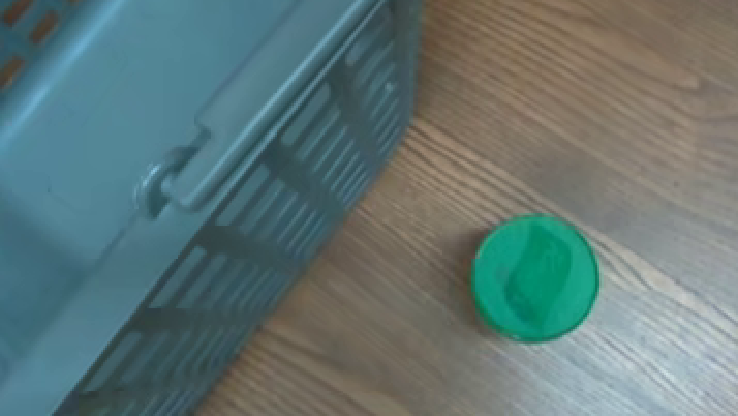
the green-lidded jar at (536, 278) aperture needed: 6.7 cm.
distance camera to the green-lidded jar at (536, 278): 34.7 cm.
